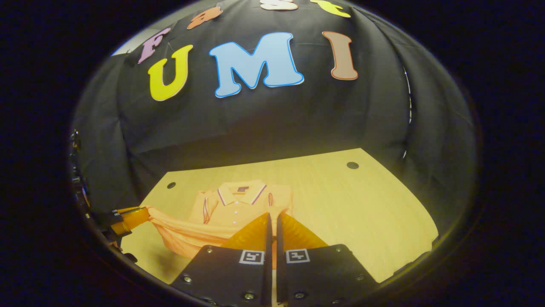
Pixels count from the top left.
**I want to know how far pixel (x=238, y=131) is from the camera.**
It's roughly 21.2 in from the lens.

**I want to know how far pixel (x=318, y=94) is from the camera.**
It's roughly 18.5 in from the lens.

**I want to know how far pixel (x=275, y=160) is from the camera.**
It's roughly 24.6 in from the lens.

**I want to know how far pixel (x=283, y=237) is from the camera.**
It's roughly 3.6 in from the lens.

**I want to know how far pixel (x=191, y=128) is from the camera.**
It's roughly 20.2 in from the lens.

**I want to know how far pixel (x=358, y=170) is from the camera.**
It's roughly 18.4 in from the lens.

